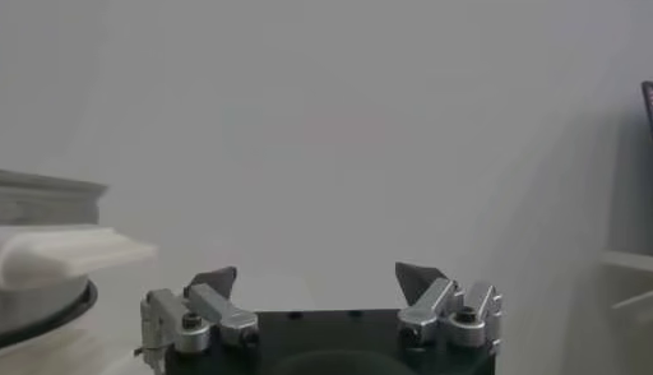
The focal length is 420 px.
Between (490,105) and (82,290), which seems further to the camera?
(490,105)

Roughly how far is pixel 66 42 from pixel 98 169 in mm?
178

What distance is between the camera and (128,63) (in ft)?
1.865

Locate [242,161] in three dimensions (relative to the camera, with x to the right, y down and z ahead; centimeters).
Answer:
(-12.1, -3.8, 60.0)

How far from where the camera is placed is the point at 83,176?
561 millimetres

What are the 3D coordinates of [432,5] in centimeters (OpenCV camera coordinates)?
(16.4, -28.1, 65.3)

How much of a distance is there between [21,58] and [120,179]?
0.209m

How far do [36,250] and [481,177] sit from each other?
0.614 m

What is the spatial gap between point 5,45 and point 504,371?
0.859 metres

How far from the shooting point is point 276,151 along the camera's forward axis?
23.95 inches

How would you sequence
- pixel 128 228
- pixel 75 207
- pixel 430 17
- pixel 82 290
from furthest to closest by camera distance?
1. pixel 430 17
2. pixel 128 228
3. pixel 82 290
4. pixel 75 207

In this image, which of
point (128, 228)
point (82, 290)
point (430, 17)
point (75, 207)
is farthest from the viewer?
point (430, 17)

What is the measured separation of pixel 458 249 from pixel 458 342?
1.721 feet

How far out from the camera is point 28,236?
17.0 cm

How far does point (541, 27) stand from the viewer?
0.685 meters

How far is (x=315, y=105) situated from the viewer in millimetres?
619

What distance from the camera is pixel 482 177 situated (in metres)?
0.662

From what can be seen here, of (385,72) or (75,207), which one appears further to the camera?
(385,72)

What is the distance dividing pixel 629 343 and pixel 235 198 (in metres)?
0.655

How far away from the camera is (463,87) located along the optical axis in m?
0.660

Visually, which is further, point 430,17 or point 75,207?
point 430,17

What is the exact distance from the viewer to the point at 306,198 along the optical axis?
61.5 cm

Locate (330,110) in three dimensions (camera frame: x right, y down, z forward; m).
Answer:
(0.006, -0.114, 0.623)
